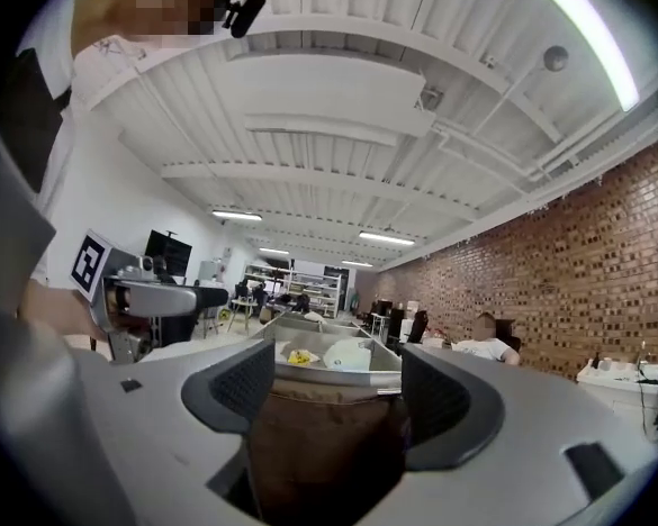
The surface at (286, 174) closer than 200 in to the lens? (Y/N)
Y

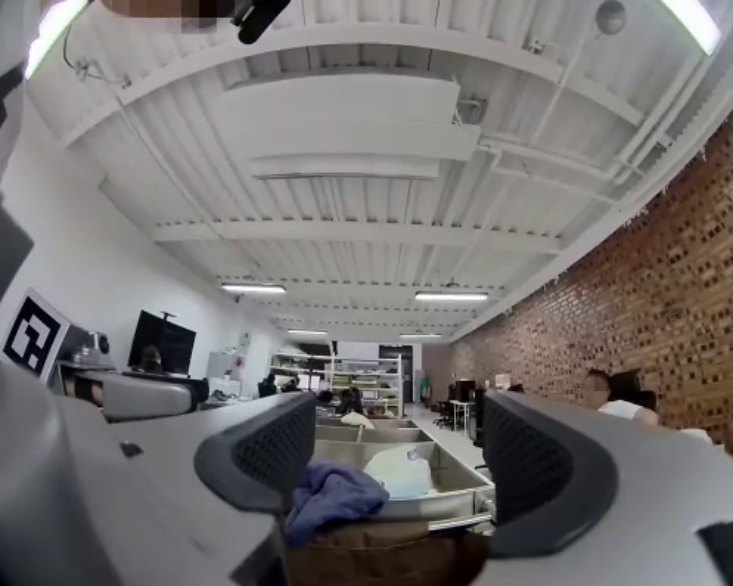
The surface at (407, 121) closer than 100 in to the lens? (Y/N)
Y

